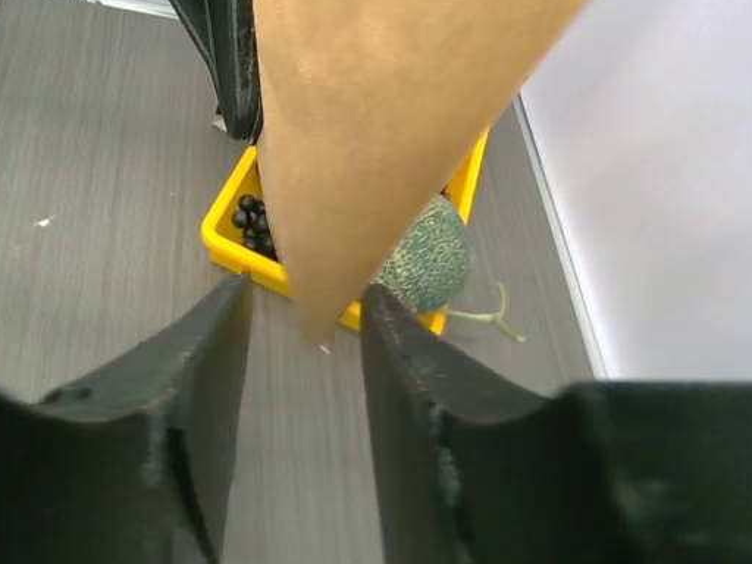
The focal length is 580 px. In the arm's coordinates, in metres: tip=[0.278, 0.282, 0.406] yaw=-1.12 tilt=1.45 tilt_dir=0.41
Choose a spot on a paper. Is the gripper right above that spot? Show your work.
Paper: at (397, 16)
Spot straight below the gripper: (302, 294)
Error right in the picture ≈ -0.012 m, after correcting for the viewing angle (in raw pixels, the point is right of the landing spot)
Error up in the picture ≈ 0.003 m
Picture right, in the arm's axes = (cos(yaw), sin(yaw)) = (cos(-1.12), sin(-1.12)) = (0.436, -0.900)
Picture up, in the arm's axes = (-sin(yaw), cos(yaw)) = (0.900, 0.436)
Move = error right × picture right + error up × picture up = -0.012 × (0.436, -0.900) + 0.003 × (0.900, 0.436) = (-0.003, 0.012) m
Goal = tip + move = (0.278, 0.282) + (-0.003, 0.012) = (0.275, 0.294) m
Length of the move = √((-0.003)² + 0.012²) = 0.012 m
Lined up (within 0.02 m)? 0.012 < 0.02, so yes
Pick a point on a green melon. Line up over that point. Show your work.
Green melon: at (426, 269)
Spot straight below the gripper: (302, 294)
Error right in the picture ≈ 0.182 m
Error up in the picture ≈ 0.164 m
Picture right, in the arm's axes = (cos(yaw), sin(yaw)) = (cos(-1.12), sin(-1.12)) = (0.436, -0.900)
Picture up, in the arm's axes = (-sin(yaw), cos(yaw)) = (0.900, 0.436)
Move = error right × picture right + error up × picture up = 0.182 × (0.436, -0.900) + 0.164 × (0.900, 0.436) = (0.227, -0.092) m
Goal = tip + move = (0.278, 0.282) + (0.227, -0.092) = (0.505, 0.190) m
Length of the move = √(0.227² + (-0.092)²) = 0.245 m
Lined up to begin with (within 0.02 m)? 0.245 ≥ 0.02, so no
